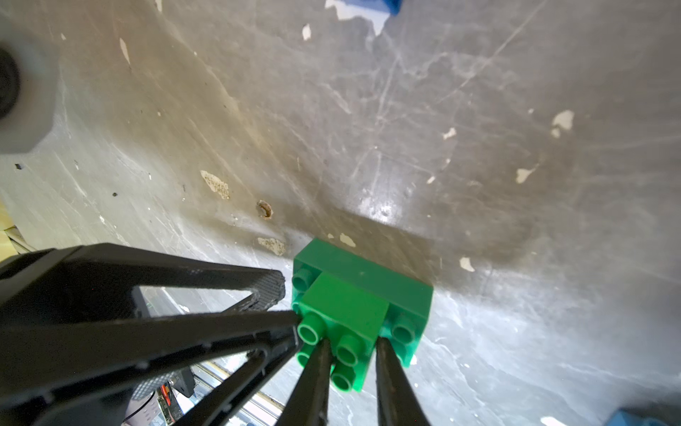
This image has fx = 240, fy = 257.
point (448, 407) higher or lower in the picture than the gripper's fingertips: lower
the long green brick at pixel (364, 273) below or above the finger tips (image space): above
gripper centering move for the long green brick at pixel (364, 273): right 0.006 m, up 0.022 m
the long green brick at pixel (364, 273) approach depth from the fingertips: 0.017 m
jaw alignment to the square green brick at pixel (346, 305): left 0.001 m, up 0.019 m
